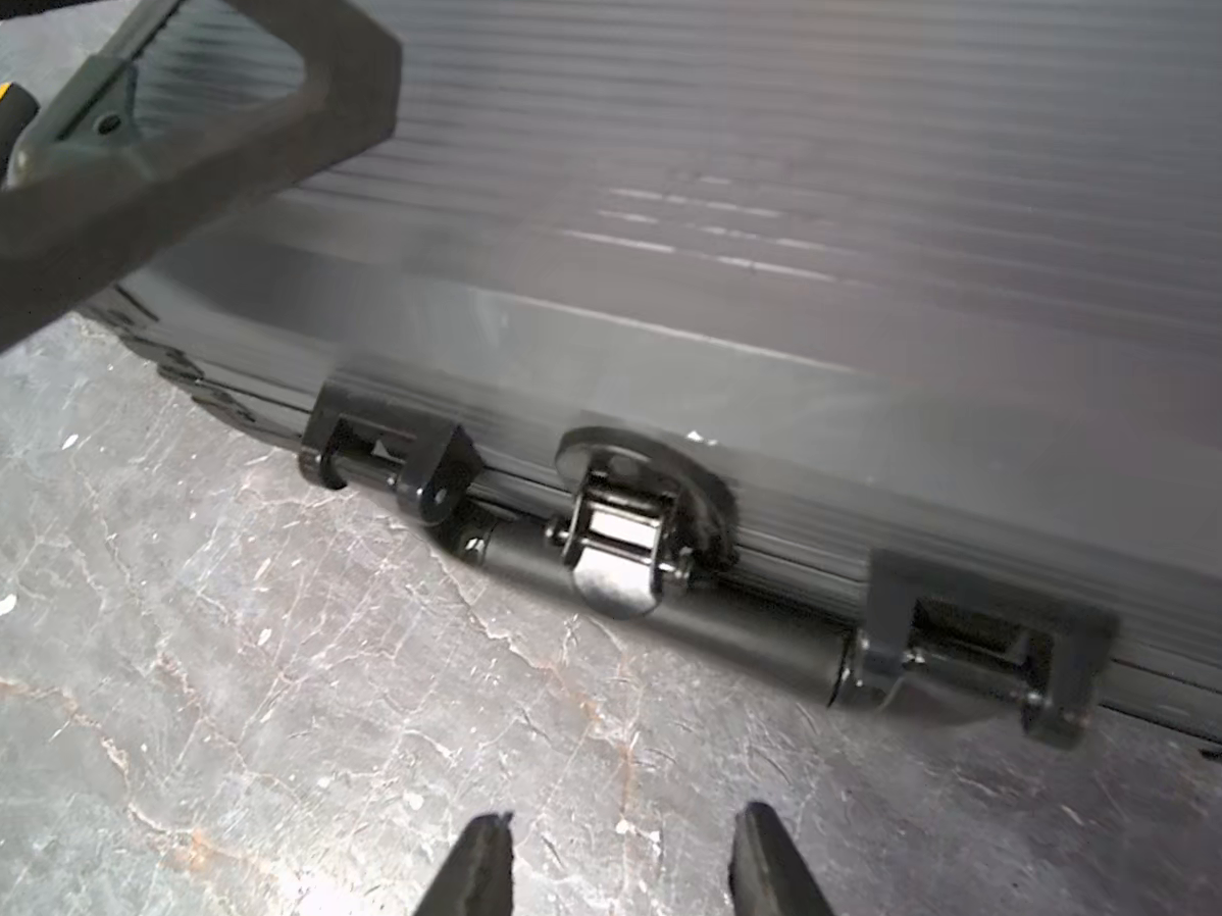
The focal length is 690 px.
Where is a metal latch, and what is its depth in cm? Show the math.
Location: (646, 526)
Edge pixels: (633, 617), (652, 440)
Size in pixels = sqrt((652 - 633)^2 + (617 - 440)^2) = 178 px
Physical size: about 3.4 cm
Depth = focal length * physical size / size in pixels = 690 * 3.4 / 178 = 13.2 cm
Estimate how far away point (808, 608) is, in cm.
14.8
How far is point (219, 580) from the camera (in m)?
0.23
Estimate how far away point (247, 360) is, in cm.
16.5
